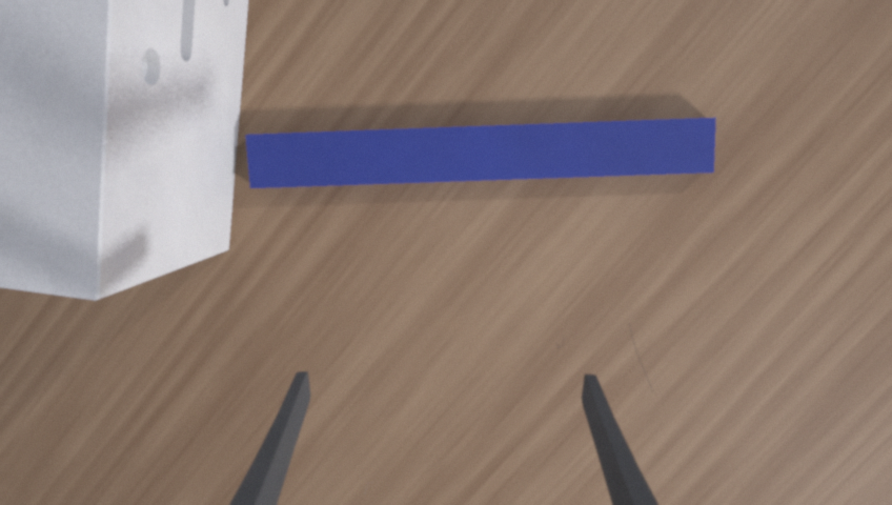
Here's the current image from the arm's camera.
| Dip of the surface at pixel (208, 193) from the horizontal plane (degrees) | 90 |
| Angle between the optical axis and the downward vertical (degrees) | 9 |
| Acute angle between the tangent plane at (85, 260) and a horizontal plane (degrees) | 0 |
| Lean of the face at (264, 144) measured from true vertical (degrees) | 90 |
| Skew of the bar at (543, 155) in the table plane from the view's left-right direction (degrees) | 2 |
